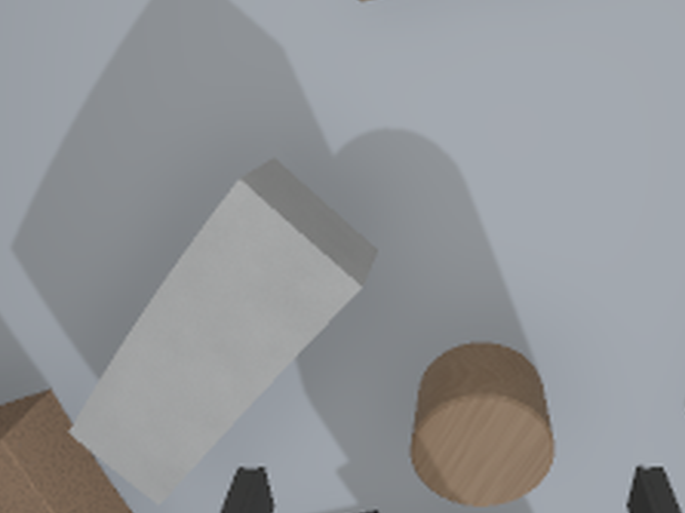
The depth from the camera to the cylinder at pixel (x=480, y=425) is 180 millimeters.
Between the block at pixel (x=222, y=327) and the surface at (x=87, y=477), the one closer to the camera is the block at pixel (x=222, y=327).
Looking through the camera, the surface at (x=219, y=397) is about 201 millimeters away.
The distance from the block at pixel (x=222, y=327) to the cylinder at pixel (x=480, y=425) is 89 millimeters.
